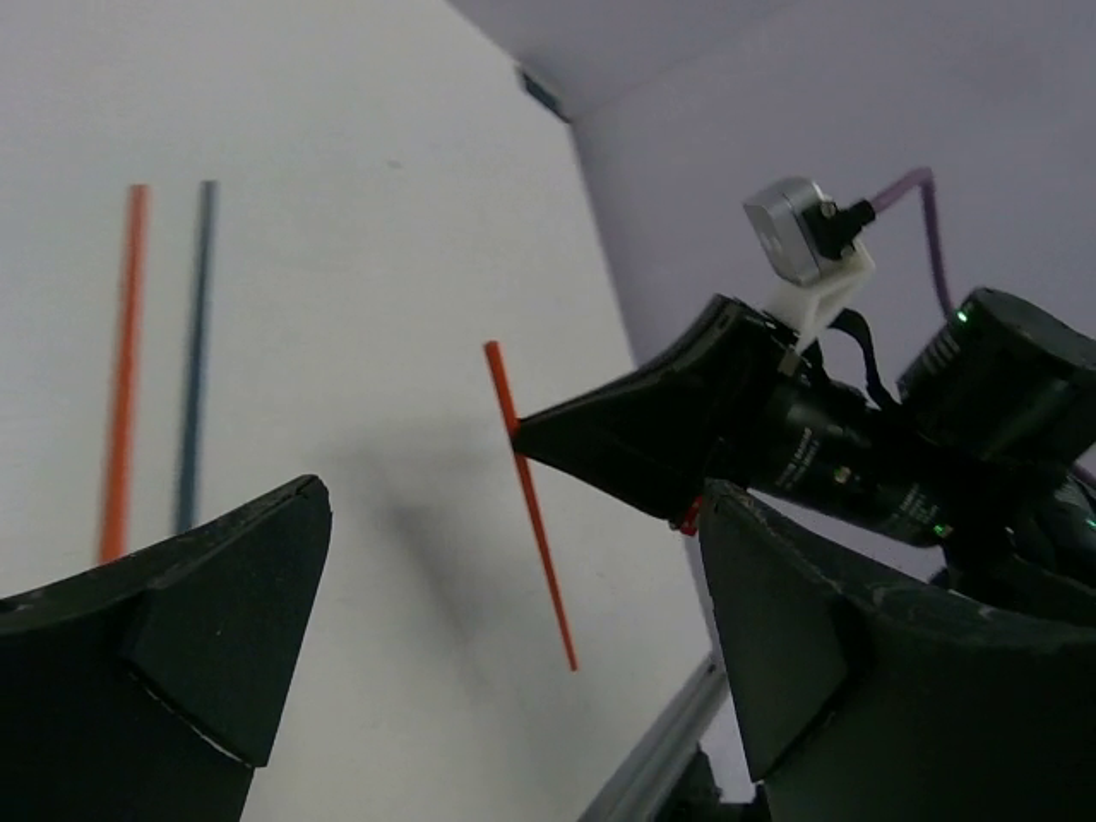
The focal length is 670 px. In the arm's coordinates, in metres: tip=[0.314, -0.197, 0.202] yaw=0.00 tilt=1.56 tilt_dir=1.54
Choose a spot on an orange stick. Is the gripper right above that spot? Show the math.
Orange stick: at (120, 437)
Going straight down, the gripper lands at: (58, 640)
Error right in the picture: about -0.012 m (as if seen from straight overhead; perspective puts the point's pixel right of the landing spot)
Error up in the picture: about 0.077 m
Picture right, in the arm's axes = (cos(yaw), sin(yaw)) = (cos(0.00), sin(0.00)) = (1.000, 0.000)
Picture up, in the arm's axes = (-sin(yaw), cos(yaw)) = (0.000, 1.000)
Move = error right * picture right + error up * picture up = -0.012 * (1.000, 0.000) + 0.077 * (0.000, 1.000) = (-0.012, 0.077) m
Goal = tip + move = (0.314, -0.197) + (-0.012, 0.077) = (0.302, -0.120) m
Distance to move = sqrt((-0.012)^2 + 0.077^2) = 0.078 m
Lined up (within 0.02 m)? 0.078 >= 0.02, so no
